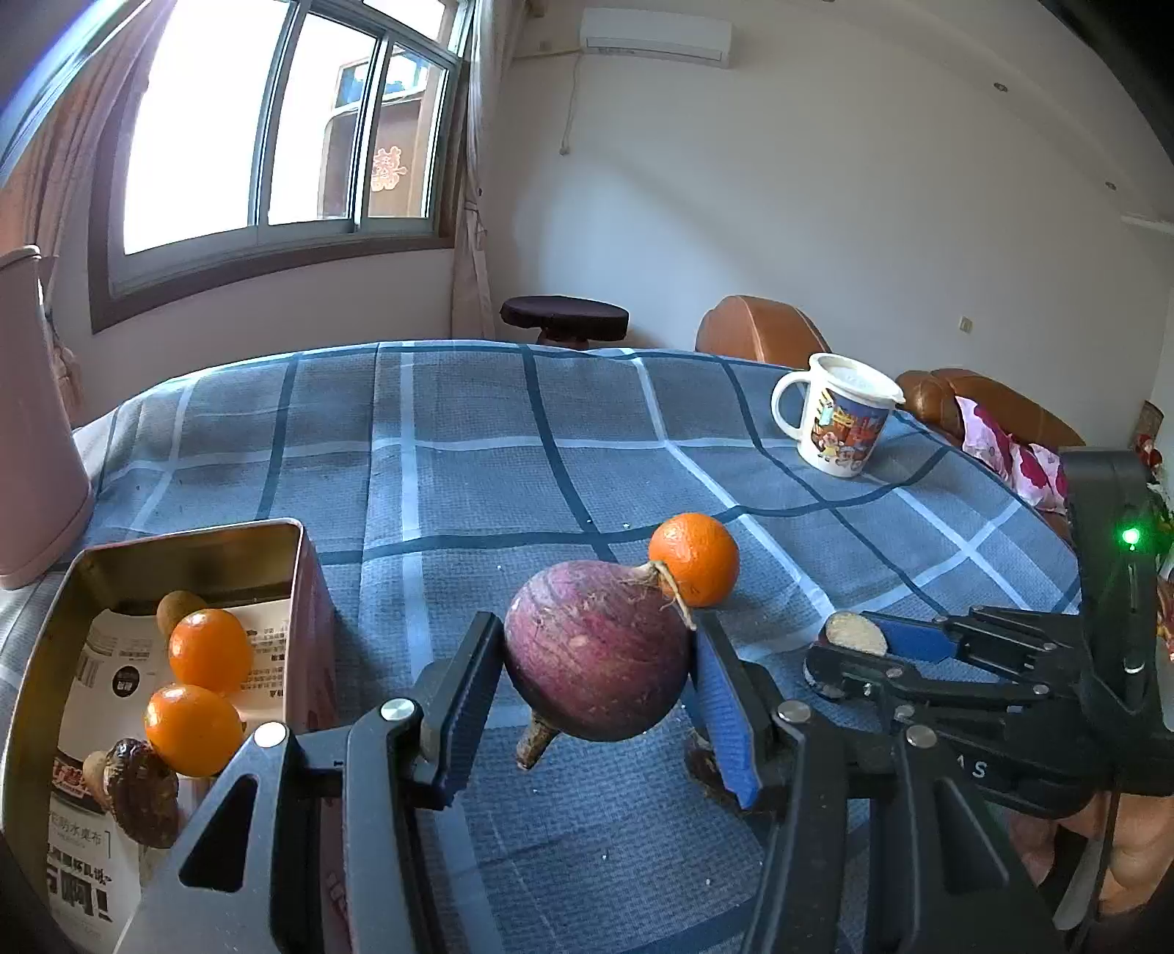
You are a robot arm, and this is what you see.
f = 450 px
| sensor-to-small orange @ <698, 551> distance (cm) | 20 |
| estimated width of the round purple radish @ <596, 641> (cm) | 4 |
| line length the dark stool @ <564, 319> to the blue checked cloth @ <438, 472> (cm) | 183 |
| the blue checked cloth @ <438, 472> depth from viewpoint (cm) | 28 |
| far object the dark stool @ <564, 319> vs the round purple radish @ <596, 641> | dark stool |
